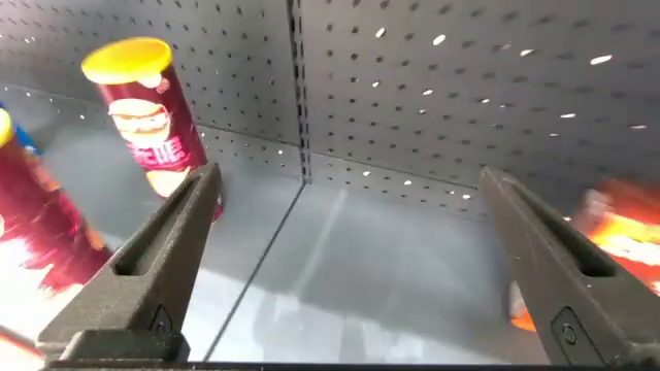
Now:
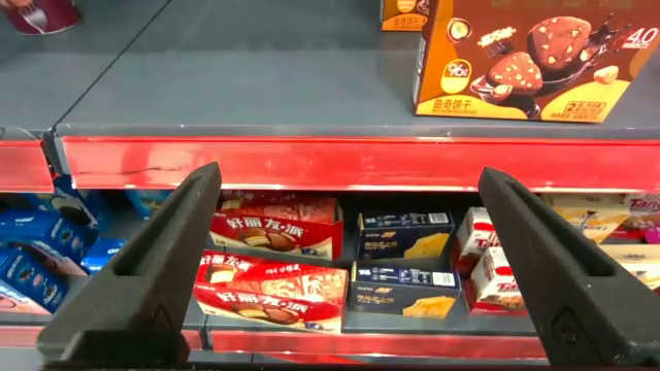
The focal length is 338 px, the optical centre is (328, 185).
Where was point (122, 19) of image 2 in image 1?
[263, 222]
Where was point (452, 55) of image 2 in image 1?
out of view
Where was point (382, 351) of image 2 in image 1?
out of view
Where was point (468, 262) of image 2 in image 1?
out of view
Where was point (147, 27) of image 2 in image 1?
[283, 242]
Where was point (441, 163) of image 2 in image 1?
out of view
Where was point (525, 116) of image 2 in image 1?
out of view
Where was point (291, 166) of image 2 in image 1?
out of view
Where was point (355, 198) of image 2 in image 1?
out of view
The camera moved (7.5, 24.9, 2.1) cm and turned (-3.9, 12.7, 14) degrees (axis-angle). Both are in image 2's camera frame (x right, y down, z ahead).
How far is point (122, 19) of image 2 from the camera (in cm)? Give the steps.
Match in image 1: (263, 222)
Lens distortion: small
Without the rotation = (263, 222) rotated by (3.9, -12.7, -14) degrees = (191, 226)
Shift in y = 226 − 19 = 207 px
Pixels from centre = 226 − 185 = 41 px
Depth = (focal length × move down − pixels from centre × move ahead) ÷ shift = (338 × 24.9 − 41 × 2.1) ÷ 207 = (8416.2 − 86.1) ÷ 207 = 8330.1 ÷ 207 = 40.2 cm
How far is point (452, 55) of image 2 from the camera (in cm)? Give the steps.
Match in image 1: out of view, so can't triangulate
Depth ≈ 22.1 cm
